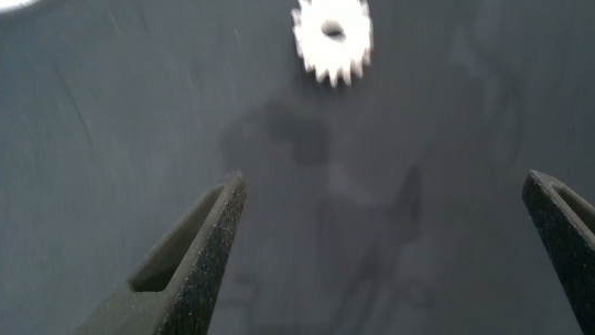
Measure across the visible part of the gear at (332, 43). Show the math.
Physical span ≈ 4.3 cm
Opposite edges: (296, 43), (372, 43)
Span in the image = 372 - 296 = 76 px
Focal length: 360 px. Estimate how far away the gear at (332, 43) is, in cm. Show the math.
Depth = focal length × physical span / span in the image = 360 × 4.3 / 76 = 20.4 cm
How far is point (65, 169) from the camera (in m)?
0.199
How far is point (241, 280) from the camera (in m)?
0.231
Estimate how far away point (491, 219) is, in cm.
25.5
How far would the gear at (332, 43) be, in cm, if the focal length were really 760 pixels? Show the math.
Depth = focal length × physical span / span in the image = 760 × 4.3 / 76 = 43.0 cm
